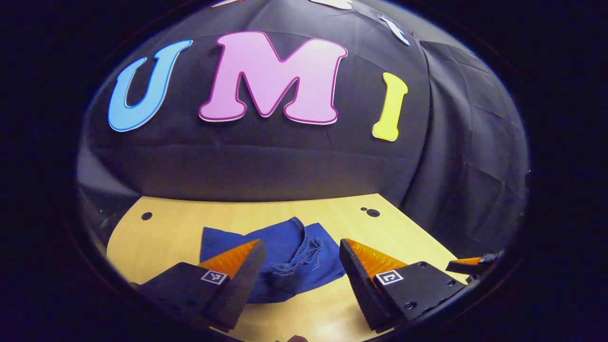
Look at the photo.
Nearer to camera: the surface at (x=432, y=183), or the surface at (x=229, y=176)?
The surface at (x=229, y=176).

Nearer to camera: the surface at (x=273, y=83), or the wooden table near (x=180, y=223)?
The surface at (x=273, y=83).

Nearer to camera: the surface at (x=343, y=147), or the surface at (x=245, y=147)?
The surface at (x=245, y=147).

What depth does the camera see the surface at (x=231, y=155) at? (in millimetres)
~379 millimetres.

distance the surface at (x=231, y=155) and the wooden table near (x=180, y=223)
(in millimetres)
~315 millimetres.

